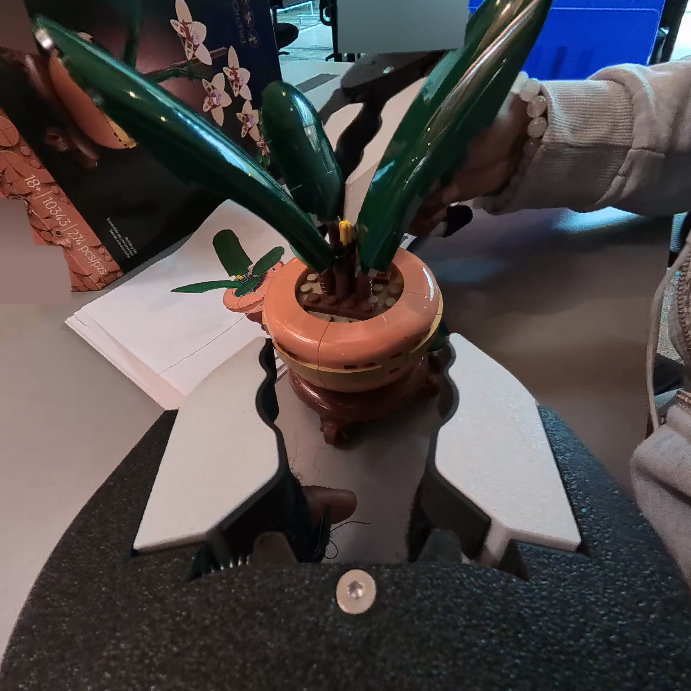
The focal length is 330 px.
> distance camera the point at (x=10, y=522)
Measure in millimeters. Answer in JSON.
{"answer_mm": 167}
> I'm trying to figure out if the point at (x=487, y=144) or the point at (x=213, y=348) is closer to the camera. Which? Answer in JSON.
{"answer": "point at (x=487, y=144)"}
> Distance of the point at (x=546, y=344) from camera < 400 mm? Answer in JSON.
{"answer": true}
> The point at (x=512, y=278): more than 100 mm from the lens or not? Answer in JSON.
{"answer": true}
